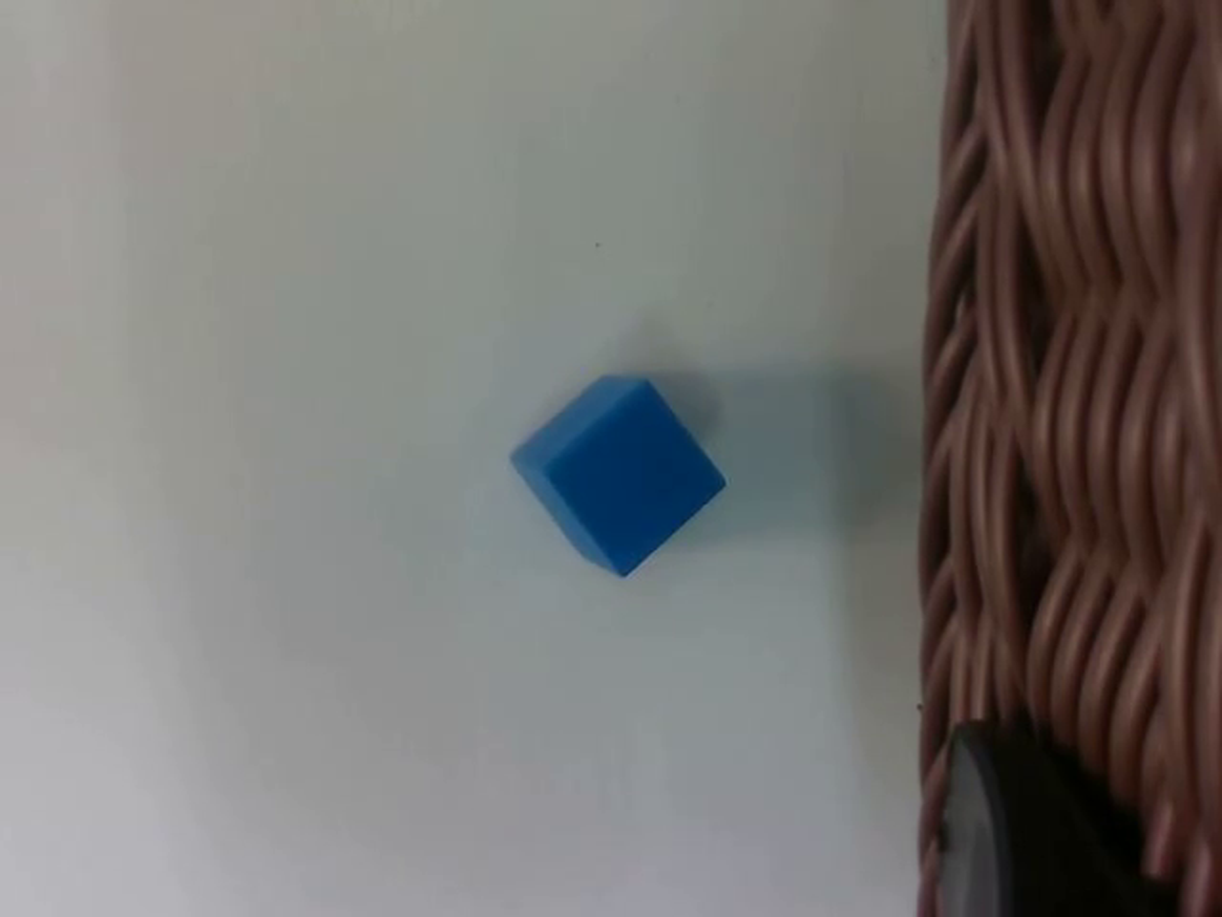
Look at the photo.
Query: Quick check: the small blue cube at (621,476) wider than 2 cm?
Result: Yes.
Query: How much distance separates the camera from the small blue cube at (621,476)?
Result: 244 mm.
